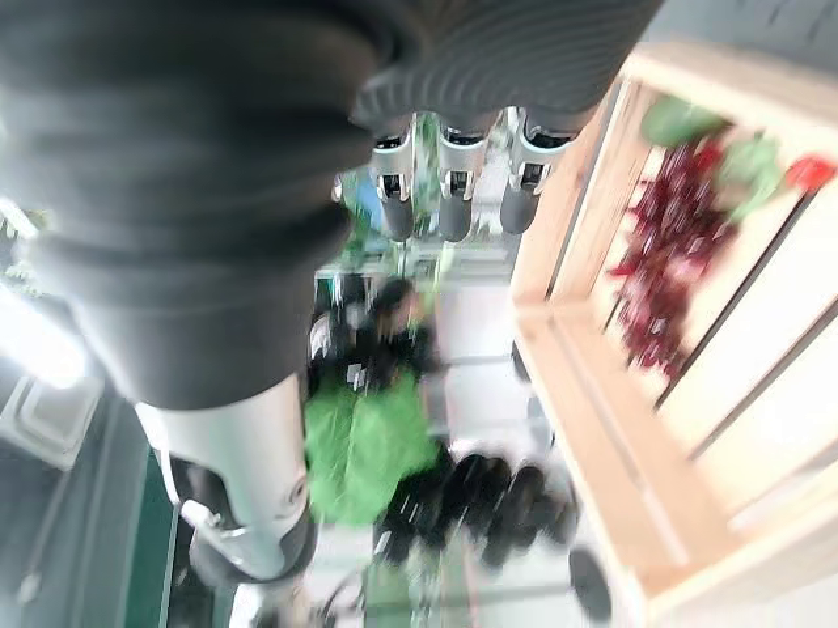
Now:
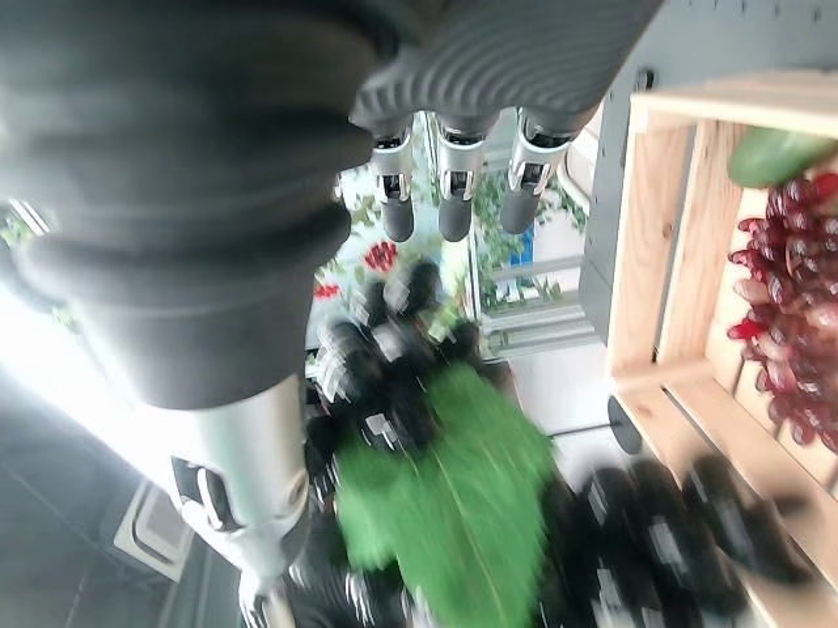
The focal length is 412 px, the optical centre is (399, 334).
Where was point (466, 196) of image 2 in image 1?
on the gripper
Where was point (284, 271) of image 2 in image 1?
on the gripper
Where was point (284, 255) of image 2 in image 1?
on the gripper
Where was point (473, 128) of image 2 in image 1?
on the gripper
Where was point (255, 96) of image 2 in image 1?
on the gripper
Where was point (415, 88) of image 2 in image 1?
on the gripper
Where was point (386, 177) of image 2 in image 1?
on the gripper
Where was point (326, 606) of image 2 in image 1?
hidden
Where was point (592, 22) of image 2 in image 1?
on the gripper
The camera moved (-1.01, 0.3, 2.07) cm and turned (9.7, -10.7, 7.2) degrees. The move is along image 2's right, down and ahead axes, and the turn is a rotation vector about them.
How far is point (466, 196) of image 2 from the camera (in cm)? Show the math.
In image 1: it moves with the camera, so can't triangulate
Estimated depth ~ 18.6 cm
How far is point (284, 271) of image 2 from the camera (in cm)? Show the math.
In image 1: it moves with the camera, so can't triangulate
Estimated depth ~ 6.3 cm
